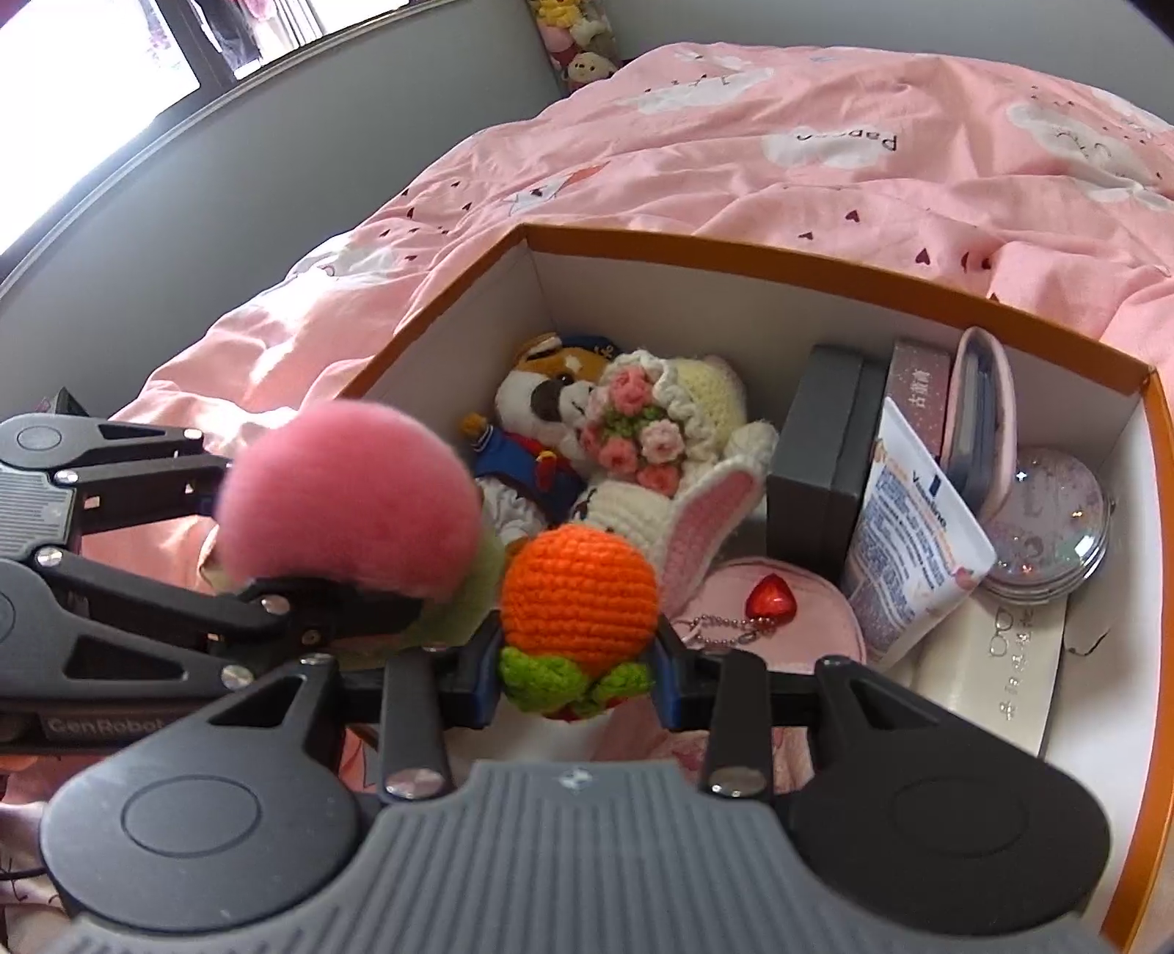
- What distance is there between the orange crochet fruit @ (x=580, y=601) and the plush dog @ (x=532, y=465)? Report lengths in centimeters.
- Estimated: 13.7 cm.
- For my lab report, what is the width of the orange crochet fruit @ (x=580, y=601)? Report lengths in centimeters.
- Looks like 3.6 cm.
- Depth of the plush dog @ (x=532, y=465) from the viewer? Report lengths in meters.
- Maybe 0.247 m.
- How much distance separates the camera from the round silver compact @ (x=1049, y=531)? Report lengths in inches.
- Looks like 6.0 in.
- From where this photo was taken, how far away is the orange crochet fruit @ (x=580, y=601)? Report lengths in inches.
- Maybe 4.6 in.
